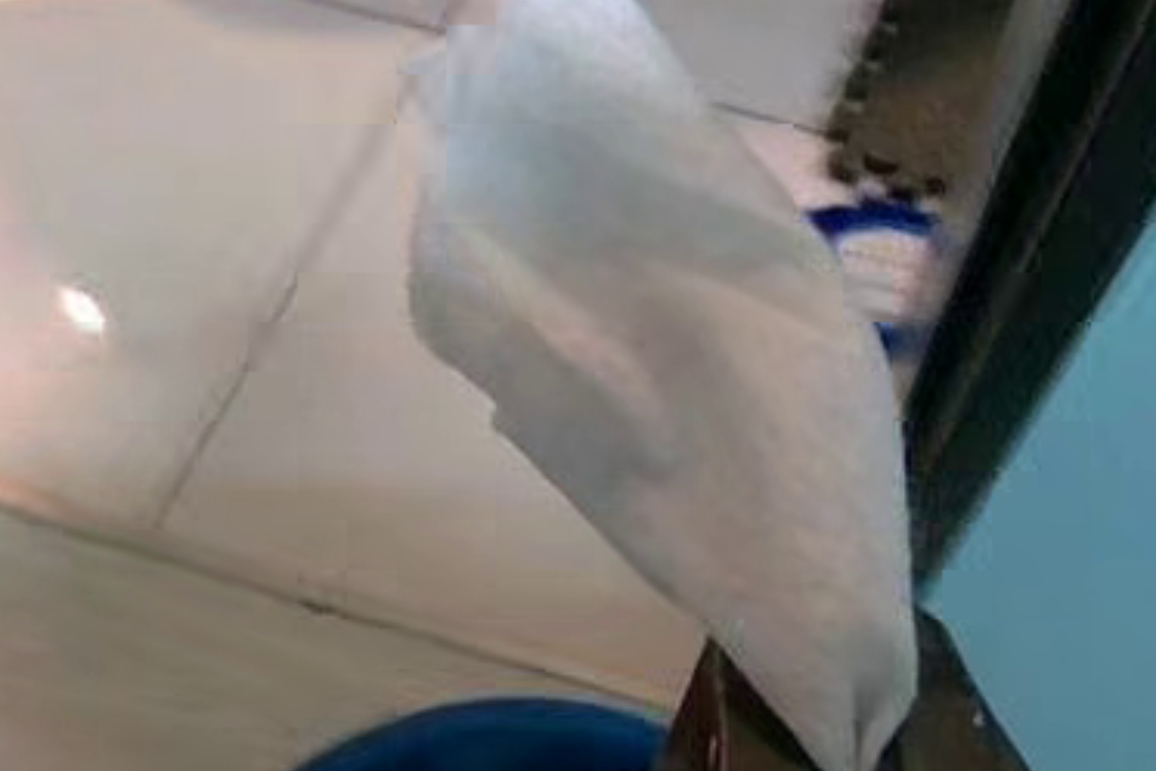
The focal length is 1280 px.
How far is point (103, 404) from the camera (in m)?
0.887
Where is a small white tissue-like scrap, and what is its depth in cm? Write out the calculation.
Position in the image: (621, 277)
Endpoints: (561, 489), (839, 271)
Apparent size = √((839 - 561)² + (489 - 271)²) = 353 px
Real size ≈ 2.4 cm
Distance from the camera = focal length × real size / apparent size = 1280 × 2.4 / 353 = 8.7 cm
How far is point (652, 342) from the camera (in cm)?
8.1
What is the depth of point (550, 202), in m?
0.080
